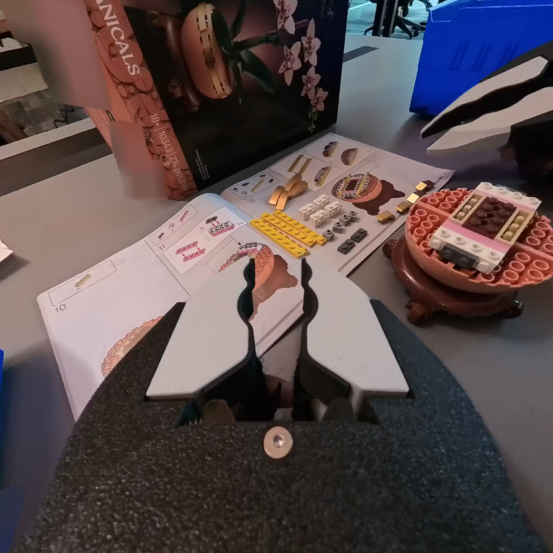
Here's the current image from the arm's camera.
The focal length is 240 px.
- Please report the distance between the lens and point (331, 358). (in mm)
- approx. 71 millimeters
- What is the Euclidean distance between point (278, 158) and point (38, 404)? (in mm)
- approx. 328 millimeters
- the depth at point (38, 404)? (in mm)
- approx. 159 millimeters
- In terms of distance to the camera, which is greater: point (268, 43) or point (469, 354)?
- point (268, 43)
- How far off is point (278, 158) from whoever took this picture? (in mm)
- approx. 317 millimeters
- What is the true 3D distance from point (469, 354) to point (331, 358)? (in mm)
- approx. 136 millimeters
- For this image, determine the depth of point (464, 28). (in mm)
- approx. 257 millimeters
- Measure point (268, 43) to point (464, 28), straight line. (in mm)
- approx. 215 millimeters
